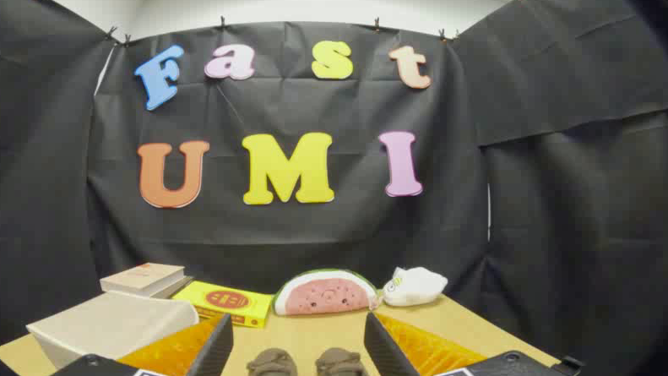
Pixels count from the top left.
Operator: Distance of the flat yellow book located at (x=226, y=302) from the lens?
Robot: 63.9 cm
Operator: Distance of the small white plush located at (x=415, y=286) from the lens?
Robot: 72.6 cm
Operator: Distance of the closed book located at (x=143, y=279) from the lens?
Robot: 60.5 cm
